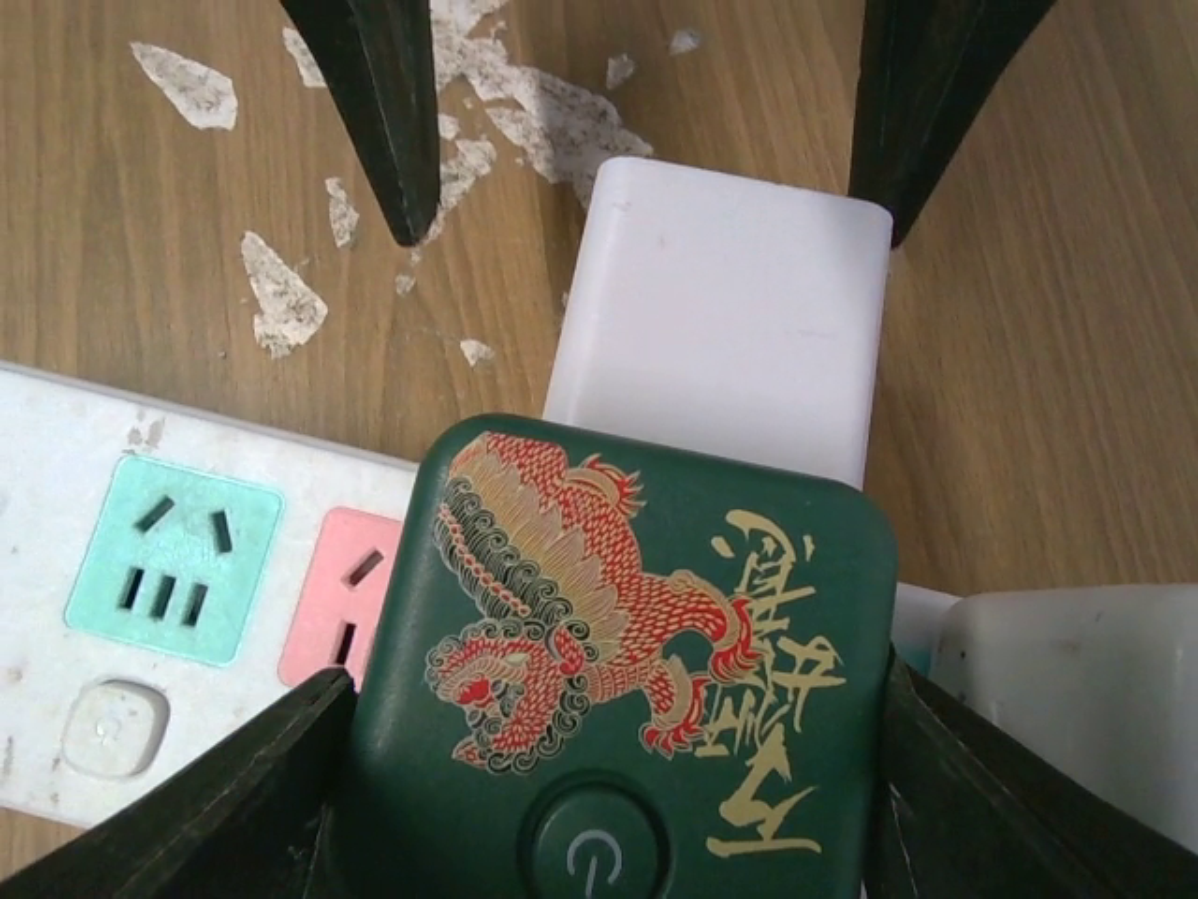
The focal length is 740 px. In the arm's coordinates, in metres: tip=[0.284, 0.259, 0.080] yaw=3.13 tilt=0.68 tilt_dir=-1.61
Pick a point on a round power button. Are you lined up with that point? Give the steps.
Round power button: pixel (590, 860)
Going straight down, the gripper lands at: (605, 704)
Gap right in the picture ≈ -0.002 m
Gap up in the picture ≈ -0.013 m
Picture right, in the arm's axes = (cos(yaw), sin(yaw)) = (cos(3.13), sin(3.13)) = (-1.000, 0.012)
Picture up, in the arm's axes = (-sin(yaw), cos(yaw)) = (-0.012, -1.000)
Move = gap right * picture right + gap up * picture up = -0.002 * (-1.000, 0.012) + (-0.013) * (-0.012, -1.000) = (0.002, 0.013) m
Goal = tip + move = (0.284, 0.259) + (0.002, 0.013) = (0.286, 0.272) m
Distance to move = sqrt(0.002^2 + 0.013^2) = 0.013 m
Lined up (within 0.02 m)? 0.013 < 0.02, so yes
